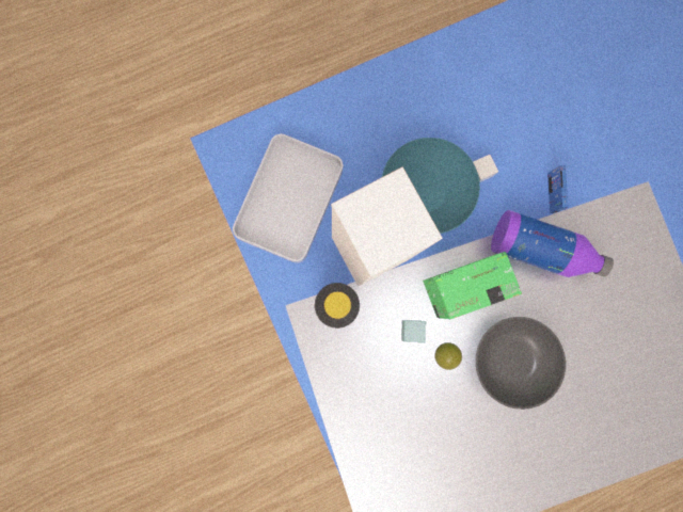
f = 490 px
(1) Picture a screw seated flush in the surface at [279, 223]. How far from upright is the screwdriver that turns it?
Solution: 0 deg
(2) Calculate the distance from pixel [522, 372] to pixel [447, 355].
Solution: 13 cm
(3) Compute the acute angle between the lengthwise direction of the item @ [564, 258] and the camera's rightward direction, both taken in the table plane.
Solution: 19 deg
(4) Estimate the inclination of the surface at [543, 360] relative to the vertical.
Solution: 53 deg
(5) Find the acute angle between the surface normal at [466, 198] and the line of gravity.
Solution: 47 deg
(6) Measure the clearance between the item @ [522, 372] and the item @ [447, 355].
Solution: 2 cm
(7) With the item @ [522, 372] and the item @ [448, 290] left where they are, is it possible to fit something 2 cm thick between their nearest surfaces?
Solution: yes
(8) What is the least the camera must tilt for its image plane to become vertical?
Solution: 84 deg
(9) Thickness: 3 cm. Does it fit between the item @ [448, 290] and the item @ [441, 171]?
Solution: yes
